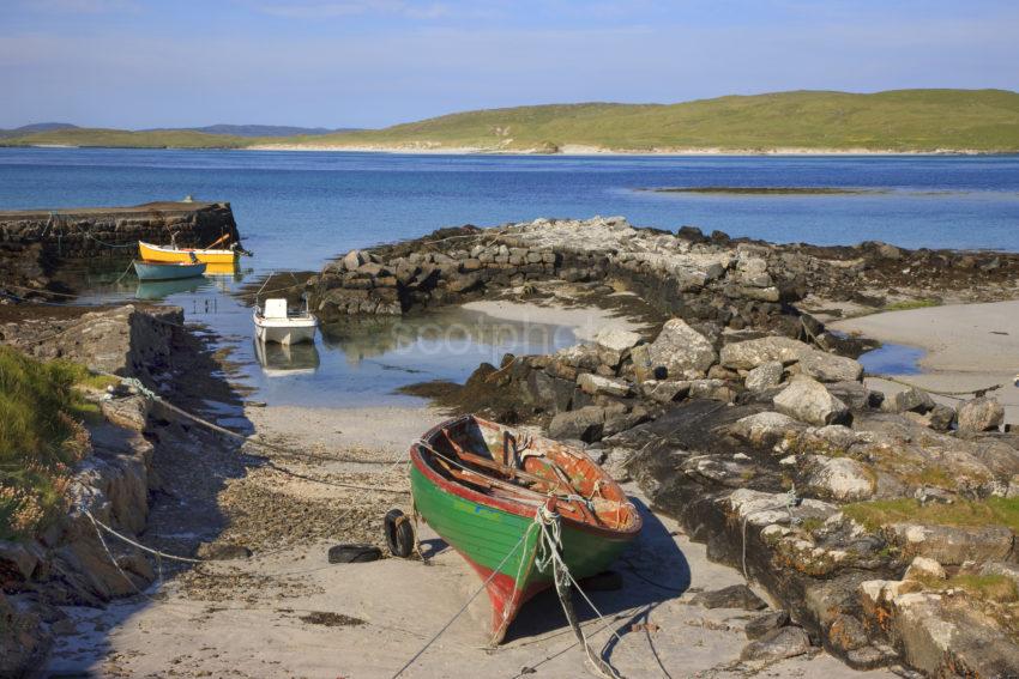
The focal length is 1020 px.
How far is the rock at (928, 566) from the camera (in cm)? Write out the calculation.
Edges: (905, 572), (946, 574)
Actual size ~ 35.5 cm
Size in the image = sqrt((946 - 905)**2 + (574 - 572)**2) = 41 px
Distance from the camera = focal length * actual size / size in the image = 1020 * 35.5 / 41 = 883.2 cm
